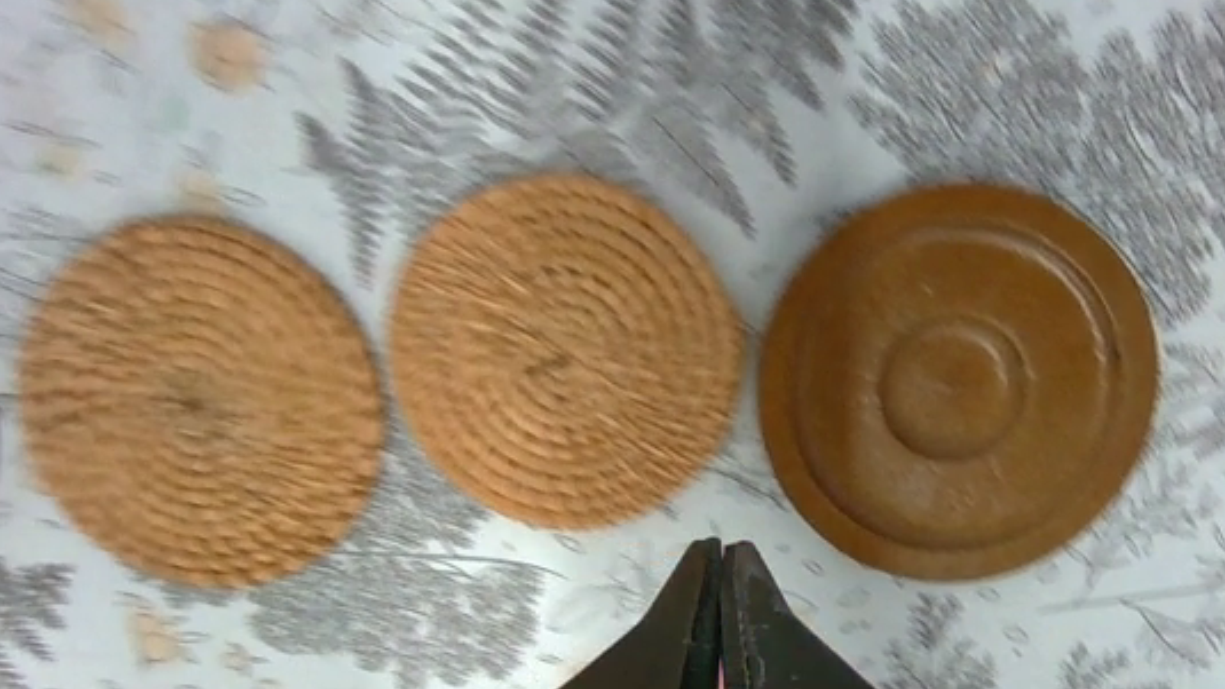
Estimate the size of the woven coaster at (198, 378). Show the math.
Real size ≈ 10.7 cm
Edge pixels: (53, 282), (349, 524)
Apparent size = √((349 - 53)² + (524 - 282)²) = 382 px
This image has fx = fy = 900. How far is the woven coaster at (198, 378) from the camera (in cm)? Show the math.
Depth = focal length × real size / apparent size = 900 × 10.7 / 382 = 25.2 cm
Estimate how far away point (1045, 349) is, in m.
0.242
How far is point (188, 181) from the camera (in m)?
0.248
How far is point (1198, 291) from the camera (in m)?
0.247
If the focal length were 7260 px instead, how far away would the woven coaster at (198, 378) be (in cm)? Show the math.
Depth = focal length × real size / apparent size = 7260 × 10.7 / 382 = 203.4 cm
